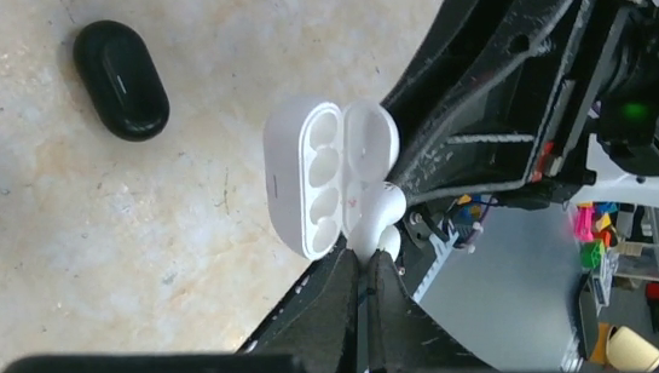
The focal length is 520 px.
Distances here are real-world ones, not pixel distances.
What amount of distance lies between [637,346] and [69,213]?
10.493ft

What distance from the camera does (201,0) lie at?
0.350m

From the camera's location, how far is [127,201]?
31.8 centimetres

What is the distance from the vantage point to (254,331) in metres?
0.388

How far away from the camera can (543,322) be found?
766 millimetres

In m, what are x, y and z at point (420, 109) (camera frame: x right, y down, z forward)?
(0.036, -0.030, 0.205)

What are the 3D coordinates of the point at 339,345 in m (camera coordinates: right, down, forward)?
(0.002, 0.025, 0.082)

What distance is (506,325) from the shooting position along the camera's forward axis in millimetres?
673

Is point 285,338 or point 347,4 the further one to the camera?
point 347,4

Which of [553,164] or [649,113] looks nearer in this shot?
[553,164]

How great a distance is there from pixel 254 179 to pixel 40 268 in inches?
5.82

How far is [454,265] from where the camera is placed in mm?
575

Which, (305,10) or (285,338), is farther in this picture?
(305,10)

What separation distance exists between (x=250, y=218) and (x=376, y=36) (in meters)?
0.212

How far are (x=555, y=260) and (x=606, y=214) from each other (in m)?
0.186

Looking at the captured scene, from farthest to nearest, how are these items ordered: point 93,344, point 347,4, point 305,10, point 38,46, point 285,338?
point 347,4 → point 305,10 → point 93,344 → point 38,46 → point 285,338

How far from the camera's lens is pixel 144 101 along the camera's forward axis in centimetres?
29.8

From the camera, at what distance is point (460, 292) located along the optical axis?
585 mm

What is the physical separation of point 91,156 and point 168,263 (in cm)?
8.0

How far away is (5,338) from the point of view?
0.897 ft

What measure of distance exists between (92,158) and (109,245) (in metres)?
0.051

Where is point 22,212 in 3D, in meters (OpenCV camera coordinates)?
(-0.157, 0.013, 0.278)

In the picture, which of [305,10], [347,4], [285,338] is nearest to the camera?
[285,338]
